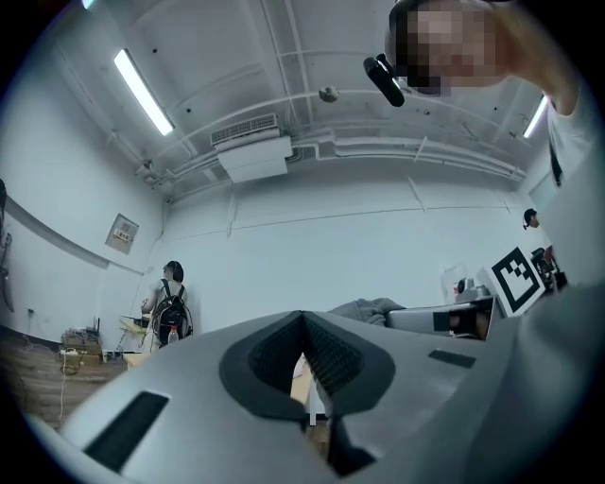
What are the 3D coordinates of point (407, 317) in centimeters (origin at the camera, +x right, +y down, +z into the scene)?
(11.8, 8.4, 12.5)

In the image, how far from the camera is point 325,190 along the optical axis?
1952 millimetres

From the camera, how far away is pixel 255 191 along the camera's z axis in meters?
2.19

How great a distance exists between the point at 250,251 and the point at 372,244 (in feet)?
4.75

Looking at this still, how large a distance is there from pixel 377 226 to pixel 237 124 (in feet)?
6.97

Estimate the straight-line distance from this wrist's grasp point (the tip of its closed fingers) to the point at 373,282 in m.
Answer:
1.48

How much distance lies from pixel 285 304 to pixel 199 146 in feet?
8.90

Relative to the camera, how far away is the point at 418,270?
4.239 feet

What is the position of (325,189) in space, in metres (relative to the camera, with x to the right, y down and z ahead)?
(0.354, -0.744, 1.961)

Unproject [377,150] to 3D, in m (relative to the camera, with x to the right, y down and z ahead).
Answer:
(0.981, -1.162, 1.519)

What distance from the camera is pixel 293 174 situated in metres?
2.21

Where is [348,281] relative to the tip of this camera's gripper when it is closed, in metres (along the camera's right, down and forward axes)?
(0.477, 0.356, 1.282)

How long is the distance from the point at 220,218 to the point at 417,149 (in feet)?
9.93

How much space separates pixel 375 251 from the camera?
146.9cm

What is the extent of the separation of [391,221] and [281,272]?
1.47 m

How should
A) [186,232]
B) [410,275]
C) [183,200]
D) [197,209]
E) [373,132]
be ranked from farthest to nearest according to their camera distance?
[183,200]
[197,209]
[186,232]
[373,132]
[410,275]

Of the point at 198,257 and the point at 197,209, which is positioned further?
the point at 197,209

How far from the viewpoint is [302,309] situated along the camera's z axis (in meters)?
1.35

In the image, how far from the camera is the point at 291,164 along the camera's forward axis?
84.61 inches

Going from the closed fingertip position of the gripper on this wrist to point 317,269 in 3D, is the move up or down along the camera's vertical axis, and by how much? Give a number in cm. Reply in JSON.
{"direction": "down", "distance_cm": 25.2}

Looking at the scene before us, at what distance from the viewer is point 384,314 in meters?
0.15

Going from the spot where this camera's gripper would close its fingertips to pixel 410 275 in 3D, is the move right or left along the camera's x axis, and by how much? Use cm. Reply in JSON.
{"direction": "right", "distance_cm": 116.9}

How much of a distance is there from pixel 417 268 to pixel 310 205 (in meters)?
1.51

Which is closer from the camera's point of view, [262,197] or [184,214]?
[262,197]

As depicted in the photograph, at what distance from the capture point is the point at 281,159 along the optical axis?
5.750ft

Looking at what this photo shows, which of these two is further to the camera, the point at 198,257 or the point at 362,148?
the point at 198,257

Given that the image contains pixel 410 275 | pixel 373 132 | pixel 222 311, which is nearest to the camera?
pixel 410 275
